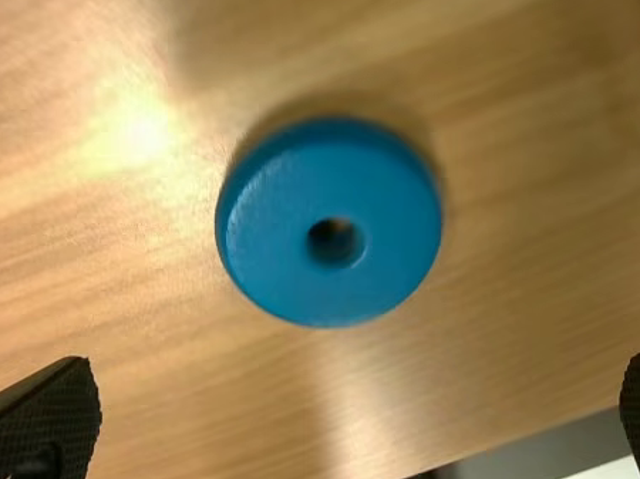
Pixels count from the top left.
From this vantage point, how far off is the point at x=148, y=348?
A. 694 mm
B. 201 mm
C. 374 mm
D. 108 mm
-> B.
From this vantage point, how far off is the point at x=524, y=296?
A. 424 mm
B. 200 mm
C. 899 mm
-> B.
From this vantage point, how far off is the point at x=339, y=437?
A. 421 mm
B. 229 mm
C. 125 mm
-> B.
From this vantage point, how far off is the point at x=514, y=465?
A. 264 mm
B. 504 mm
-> A.
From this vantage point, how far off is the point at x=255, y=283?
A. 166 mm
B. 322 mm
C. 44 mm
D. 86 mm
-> A.
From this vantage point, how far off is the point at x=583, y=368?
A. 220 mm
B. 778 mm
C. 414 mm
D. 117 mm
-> A.
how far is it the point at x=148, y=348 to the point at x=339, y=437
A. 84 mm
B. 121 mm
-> A.
